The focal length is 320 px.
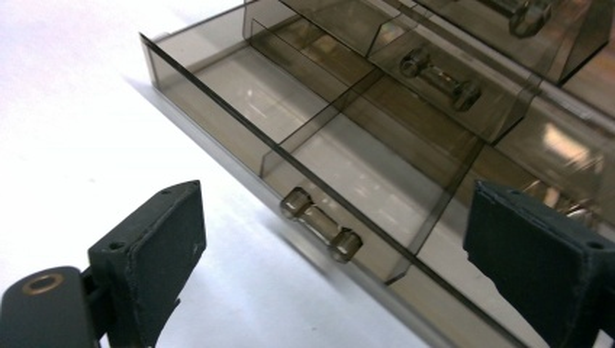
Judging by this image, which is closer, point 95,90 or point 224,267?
point 224,267

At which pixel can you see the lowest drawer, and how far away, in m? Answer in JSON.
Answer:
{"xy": [305, 152], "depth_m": 0.159}

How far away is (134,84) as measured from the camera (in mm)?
160

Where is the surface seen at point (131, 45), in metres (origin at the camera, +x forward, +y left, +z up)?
(0.176, 0.098, 0.073)

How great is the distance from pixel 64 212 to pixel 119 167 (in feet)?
0.09

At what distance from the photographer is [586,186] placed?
0.404 feet

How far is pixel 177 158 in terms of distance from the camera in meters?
0.14

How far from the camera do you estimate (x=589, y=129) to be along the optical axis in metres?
0.11

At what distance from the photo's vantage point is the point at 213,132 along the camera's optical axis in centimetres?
14.8

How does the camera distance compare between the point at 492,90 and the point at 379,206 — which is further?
the point at 379,206

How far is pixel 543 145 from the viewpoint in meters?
0.12

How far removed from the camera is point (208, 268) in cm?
11.8

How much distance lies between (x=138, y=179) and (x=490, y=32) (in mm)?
149

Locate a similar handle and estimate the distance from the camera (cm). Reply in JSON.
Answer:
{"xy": [438, 77], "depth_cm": 13.1}

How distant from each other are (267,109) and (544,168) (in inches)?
5.15

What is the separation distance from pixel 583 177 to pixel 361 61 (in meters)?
0.10

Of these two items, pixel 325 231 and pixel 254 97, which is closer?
pixel 325 231

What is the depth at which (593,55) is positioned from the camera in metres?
0.10

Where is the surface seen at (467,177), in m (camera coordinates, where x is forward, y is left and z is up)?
(0.156, -0.080, -0.001)
